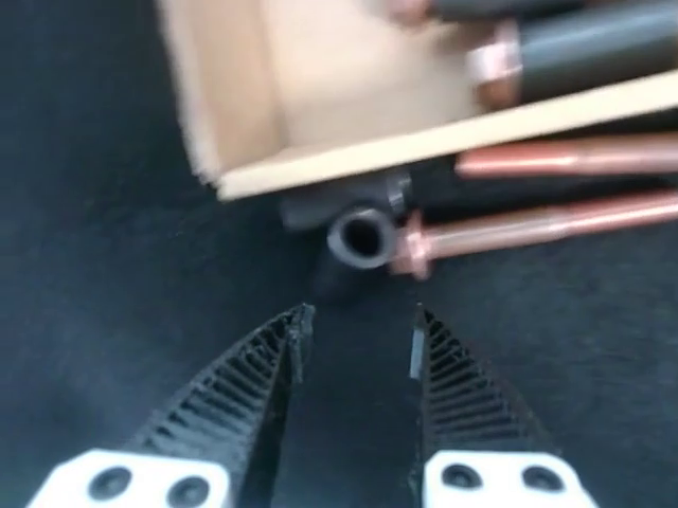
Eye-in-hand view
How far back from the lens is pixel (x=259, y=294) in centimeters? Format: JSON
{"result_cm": 17}

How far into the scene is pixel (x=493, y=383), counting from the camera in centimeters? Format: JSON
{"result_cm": 10}

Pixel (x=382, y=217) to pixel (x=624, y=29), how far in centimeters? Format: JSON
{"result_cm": 7}

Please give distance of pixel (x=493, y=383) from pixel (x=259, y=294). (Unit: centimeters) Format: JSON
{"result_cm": 10}

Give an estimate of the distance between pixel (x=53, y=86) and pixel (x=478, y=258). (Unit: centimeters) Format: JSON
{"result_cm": 17}

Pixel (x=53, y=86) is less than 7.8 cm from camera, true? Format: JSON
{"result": false}

